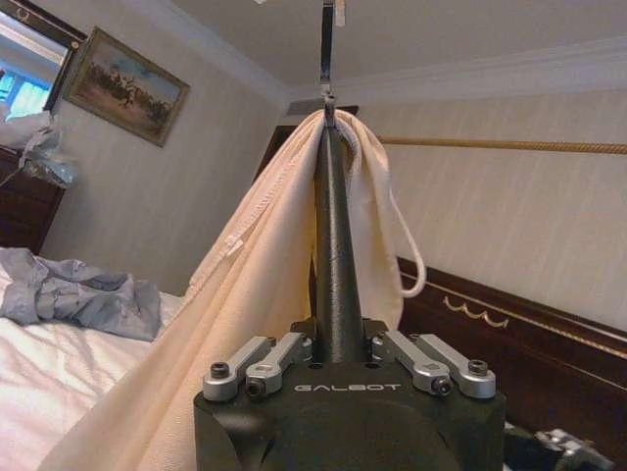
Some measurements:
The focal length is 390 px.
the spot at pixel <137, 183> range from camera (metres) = 3.41
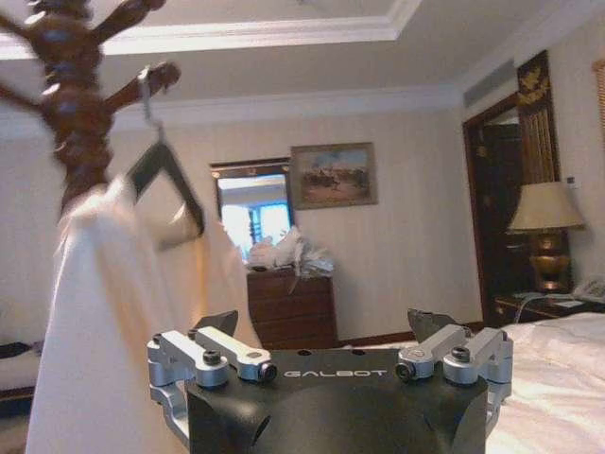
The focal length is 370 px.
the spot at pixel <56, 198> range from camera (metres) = 3.37
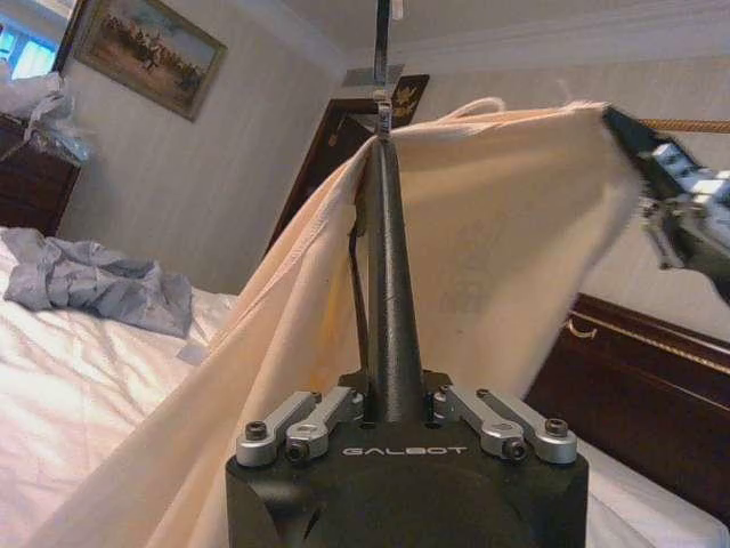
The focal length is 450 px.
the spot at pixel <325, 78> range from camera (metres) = 3.90
